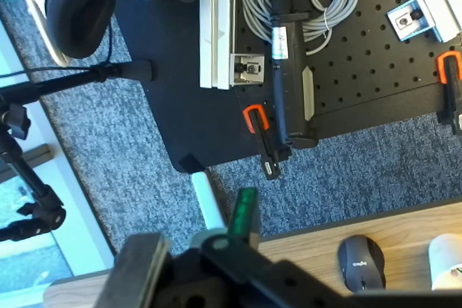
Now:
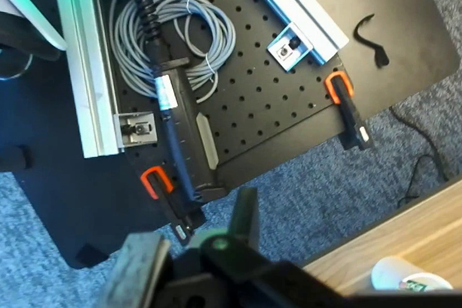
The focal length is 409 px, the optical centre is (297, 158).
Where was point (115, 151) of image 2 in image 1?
[226, 87]
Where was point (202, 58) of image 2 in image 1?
[320, 12]
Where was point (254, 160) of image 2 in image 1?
[346, 119]
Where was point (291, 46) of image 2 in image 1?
[412, 17]
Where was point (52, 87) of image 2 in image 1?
[183, 12]
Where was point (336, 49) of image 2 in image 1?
[458, 31]
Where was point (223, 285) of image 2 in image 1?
on the gripper
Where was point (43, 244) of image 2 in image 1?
[149, 120]
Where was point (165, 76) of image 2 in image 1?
[283, 28]
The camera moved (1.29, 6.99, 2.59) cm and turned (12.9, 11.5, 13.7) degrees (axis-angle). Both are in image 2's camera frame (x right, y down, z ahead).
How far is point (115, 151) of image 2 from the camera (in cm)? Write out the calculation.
Same point in image 1: (226, 87)
Lens distortion: small
Corrected for the turn = (226, 87) rotated by (-12.9, -11.5, -13.7) degrees = (134, 208)
Parallax in y = 208 - 151 = 57 px
Pixels from centre = 208 - 158 = 50 px
Depth = (focal length × move down - pixels from centre × move ahead) / parallax = (409 × 6.99 - 50 × 2.59) / 57 = (2858.91 - 129.5) / 57 = 2729.41 / 57 = 47.9 cm
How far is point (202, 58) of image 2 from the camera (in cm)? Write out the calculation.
Same point in image 1: (320, 12)
Lens distortion: small
Corrected for the turn = (320, 12) rotated by (-12.9, -11.5, -13.7) degrees = (215, 116)
Parallax in y = 116 - 58 = 58 px
Pixels from centre = 116 - 158 = -42 px
Depth = (focal length × move down - pixels from centre × move ahead) / parallax = (409 × 6.99 - (-42) × 2.59) / 58 = (2858.91 - (-108.78)) / 58 = 2967.69 / 58 = 51.2 cm
